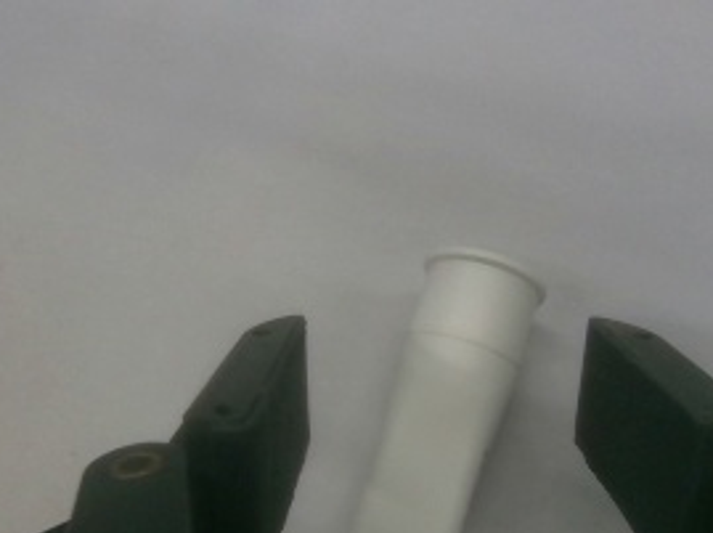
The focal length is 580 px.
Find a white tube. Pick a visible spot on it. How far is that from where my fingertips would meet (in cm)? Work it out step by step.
Where the fingertips would meet: pixel (436, 363), depth ≈ 11.2 cm
White tube: pixel (483, 295), depth ≈ 11.2 cm
Forward = object depth - fingertip depth = 11.2 - 11.2 = 0.0 cm
Right of the fingertips ≈ 0.9 cm
Down from the fingertips ≈ -1.3 cm
Total distance = √(forward² + right² + down²) = √(0.0² + 0.9² + (-1.3)²) = 1.6 cm
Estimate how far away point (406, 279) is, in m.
0.143
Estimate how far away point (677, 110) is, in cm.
15.1
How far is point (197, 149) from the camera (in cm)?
16.3
